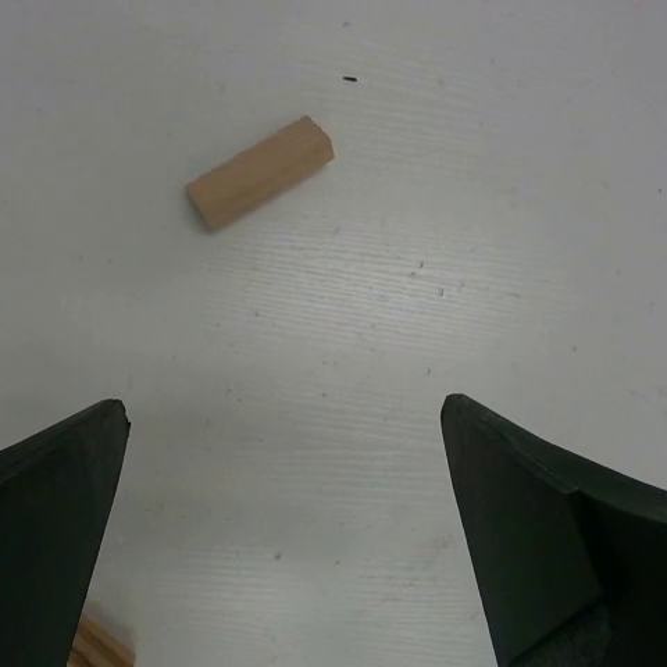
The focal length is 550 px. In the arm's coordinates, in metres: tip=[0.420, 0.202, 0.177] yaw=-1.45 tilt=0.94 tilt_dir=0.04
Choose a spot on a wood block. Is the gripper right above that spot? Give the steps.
Wood block: at (286, 159)
Spot straight below the gripper: (264, 389)
Gap right in the image ≈ 0.011 m
Gap up in the image ≈ 0.118 m
Image right, in the arm's axes = (cos(yaw), sin(yaw)) = (cos(-1.45), sin(-1.45)) = (0.121, -0.993)
Image up, in the arm's axes = (-sin(yaw), cos(yaw)) = (0.993, 0.121)
Move = gap right × image right + gap up × image up = 0.011 × (0.121, -0.993) + 0.118 × (0.993, 0.121) = (0.119, 0.003) m
New position = tip + move = (0.420, 0.202) + (0.119, 0.003) = (0.539, 0.205) m
Length of the move = √(0.119² + 0.003²) = 0.119 m
Lined up (within 0.02 m)? 0.119 ≥ 0.02, so no
